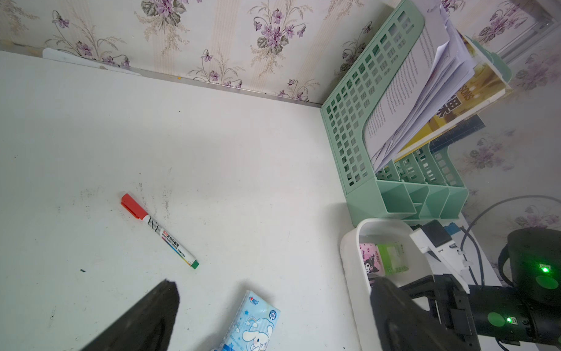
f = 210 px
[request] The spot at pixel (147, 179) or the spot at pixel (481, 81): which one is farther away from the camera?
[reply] the spot at pixel (481, 81)
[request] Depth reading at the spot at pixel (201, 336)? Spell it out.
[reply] twenty-seven centimetres
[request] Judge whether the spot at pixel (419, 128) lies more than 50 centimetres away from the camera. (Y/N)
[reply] N
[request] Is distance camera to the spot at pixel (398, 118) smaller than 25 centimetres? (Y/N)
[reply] N
